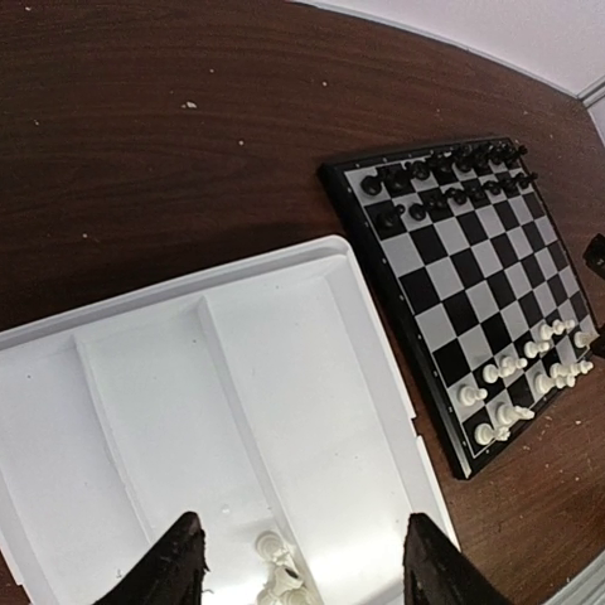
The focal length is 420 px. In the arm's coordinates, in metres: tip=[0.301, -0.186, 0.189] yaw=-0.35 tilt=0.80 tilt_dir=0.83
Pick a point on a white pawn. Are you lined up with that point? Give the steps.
White pawn: pixel (470, 396)
Going straight down, the gripper lands at: (205, 475)
Gap right in the picture ≈ 0.202 m
Gap up in the picture ≈ 0.054 m
Picture right, in the arm's axes = (cos(yaw), sin(yaw)) = (cos(-0.35), sin(-0.35)) = (0.939, -0.343)
Picture up, in the arm's axes = (-sin(yaw), cos(yaw)) = (0.343, 0.939)
Move = gap right * picture right + gap up * picture up = 0.202 * (0.939, -0.343) + 0.054 * (0.343, 0.939) = (0.208, -0.019) m
New position = tip + move = (0.301, -0.186) + (0.208, -0.019) = (0.509, -0.205) m
Length of the move = sqrt(0.208^2 + (-0.019)^2) = 0.209 m
Lined up (within 0.02 m)? 0.209 >= 0.02, so no
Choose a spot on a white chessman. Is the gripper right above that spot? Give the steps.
White chessman: pixel (487, 434)
Going straight down, the gripper lands at: (205, 475)
Gap right in the picture ≈ 0.218 m
Gap up in the picture ≈ 0.023 m
Picture right, in the arm's axes = (cos(yaw), sin(yaw)) = (cos(-0.35), sin(-0.35)) = (0.939, -0.343)
Picture up, in the arm's axes = (-sin(yaw), cos(yaw)) = (0.343, 0.939)
Move = gap right * picture right + gap up * picture up = 0.218 * (0.939, -0.343) + 0.023 * (0.343, 0.939) = (0.213, -0.053) m
New position = tip + move = (0.301, -0.186) + (0.213, -0.053) = (0.514, -0.239) m
Length of the move = sqrt(0.213^2 + (-0.053)^2) = 0.219 m
Lined up (within 0.02 m)? 0.219 >= 0.02, so no
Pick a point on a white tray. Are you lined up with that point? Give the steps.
White tray: pixel (232, 393)
Going straight down, the gripper lands at: (205, 475)
Gap right in the picture ≈ 0.015 m
Gap up in the picture ≈ 0.053 m
Picture right, in the arm's axes = (cos(yaw), sin(yaw)) = (cos(-0.35), sin(-0.35)) = (0.939, -0.343)
Picture up, in the arm's axes = (-sin(yaw), cos(yaw)) = (0.343, 0.939)
Move = gap right * picture right + gap up * picture up = 0.015 * (0.939, -0.343) + 0.053 * (0.343, 0.939) = (0.032, 0.045) m
New position = tip + move = (0.301, -0.186) + (0.032, 0.045) = (0.333, -0.141) m
Length of the move = sqrt(0.032^2 + 0.045^2) = 0.055 m
Lined up (within 0.02 m)? 0.055 >= 0.02, so no
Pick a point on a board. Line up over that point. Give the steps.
Board: pixel (468, 277)
Going straight down, the gripper lands at: (205, 475)
Gap right in the picture ≈ 0.214 m
Gap up in the picture ≈ 0.159 m
Picture right, in the arm's axes = (cos(yaw), sin(yaw)) = (cos(-0.35), sin(-0.35)) = (0.939, -0.343)
Picture up, in the arm's axes = (-sin(yaw), cos(yaw)) = (0.343, 0.939)
Move = gap right * picture right + gap up * picture up = 0.214 * (0.939, -0.343) + 0.159 * (0.343, 0.939) = (0.255, 0.076) m
New position = tip + move = (0.301, -0.186) + (0.255, 0.076) = (0.556, -0.110) m
Length of the move = sqrt(0.255^2 + 0.076^2) = 0.266 m
Already lined up (within 0.02 m)? 0.266 >= 0.02, so no
